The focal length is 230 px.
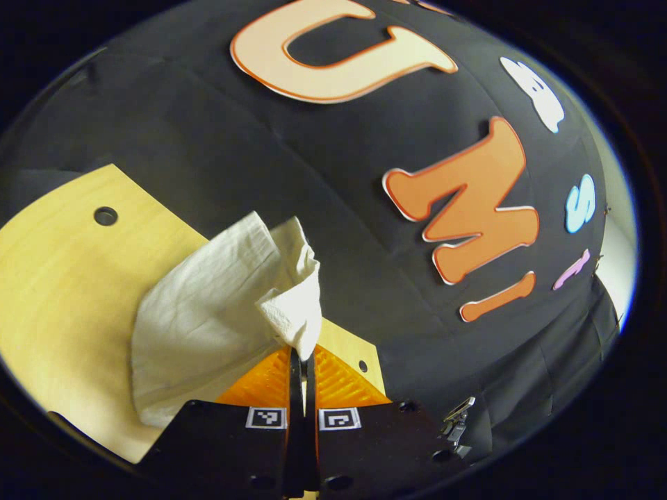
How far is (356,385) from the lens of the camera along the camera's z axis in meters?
0.090

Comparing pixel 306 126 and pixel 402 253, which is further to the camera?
pixel 402 253

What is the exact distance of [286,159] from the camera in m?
0.318

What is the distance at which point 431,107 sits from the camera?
23.3 centimetres

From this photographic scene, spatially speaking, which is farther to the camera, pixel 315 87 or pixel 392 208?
pixel 392 208

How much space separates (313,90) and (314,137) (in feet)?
0.277

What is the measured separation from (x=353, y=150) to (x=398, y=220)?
0.527 feet

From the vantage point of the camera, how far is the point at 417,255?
0.439 m

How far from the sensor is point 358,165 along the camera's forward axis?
32.0 cm

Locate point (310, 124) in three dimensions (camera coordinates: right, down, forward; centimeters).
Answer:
(-2.6, -20.8, 27.6)

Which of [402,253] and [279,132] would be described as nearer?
[279,132]

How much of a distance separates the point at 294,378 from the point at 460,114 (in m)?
0.393

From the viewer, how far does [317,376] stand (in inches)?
3.93

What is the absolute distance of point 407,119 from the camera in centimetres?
25.5

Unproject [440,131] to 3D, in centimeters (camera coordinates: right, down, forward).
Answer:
(16.5, -19.7, 25.8)

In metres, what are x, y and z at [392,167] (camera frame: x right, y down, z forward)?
(0.096, -0.145, 0.317)

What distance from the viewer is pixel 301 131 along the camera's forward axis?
11.20 inches

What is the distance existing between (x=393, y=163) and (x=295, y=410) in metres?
0.349

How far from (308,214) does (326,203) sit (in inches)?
1.74

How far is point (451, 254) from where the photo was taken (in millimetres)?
428

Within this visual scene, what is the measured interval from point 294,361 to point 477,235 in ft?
1.426
